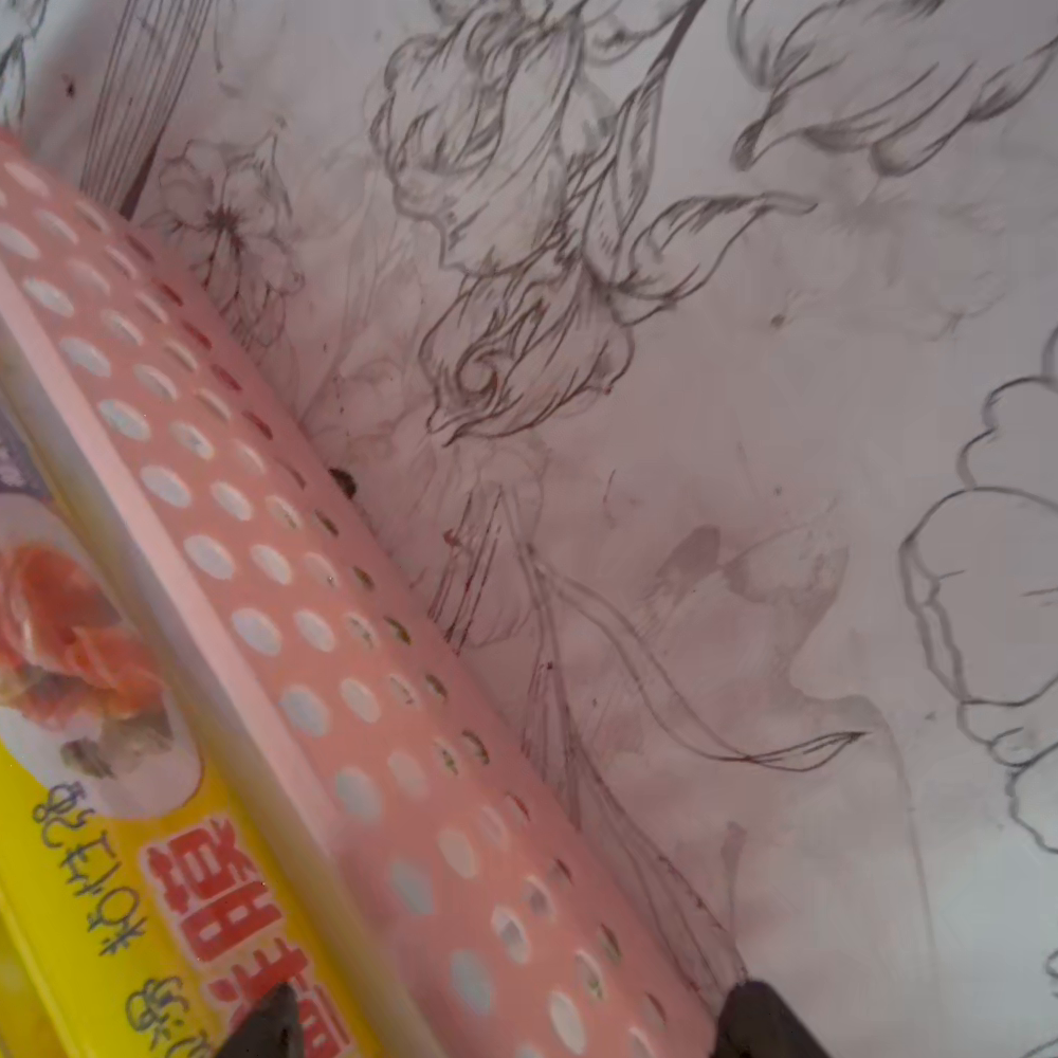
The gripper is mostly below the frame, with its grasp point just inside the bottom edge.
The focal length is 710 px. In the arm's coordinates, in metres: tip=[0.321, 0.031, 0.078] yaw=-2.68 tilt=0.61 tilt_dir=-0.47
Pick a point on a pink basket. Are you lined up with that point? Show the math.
Pink basket: at (535, 1016)
Spot straight below the gripper: (518, 1030)
Error right in the picture ≈ -0.001 m
Error up in the picture ≈ -0.002 m
Picture right, in the arm's axes = (cos(yaw), sin(yaw)) = (cos(-2.68), sin(-2.68)) = (-0.895, -0.445)
Picture up, in the arm's axes = (-sin(yaw), cos(yaw)) = (0.445, -0.895)
Move = error right × picture right + error up × picture up = -0.001 × (-0.895, -0.445) + (-0.002) × (0.445, -0.895) = (0.000, 0.002) m
Goal = tip + move = (0.321, 0.031) + (0.000, 0.002) = (0.321, 0.033) m
Length of the move = √(0.000² + 0.002²) = 0.002 m
Lined up (within 0.02 m)? 0.002 < 0.02, so yes
